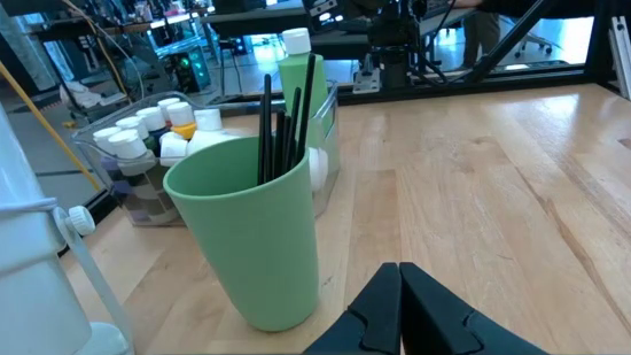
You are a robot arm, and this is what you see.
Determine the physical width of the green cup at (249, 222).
77mm.

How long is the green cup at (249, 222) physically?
137mm.

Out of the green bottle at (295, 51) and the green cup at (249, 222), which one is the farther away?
The green bottle.

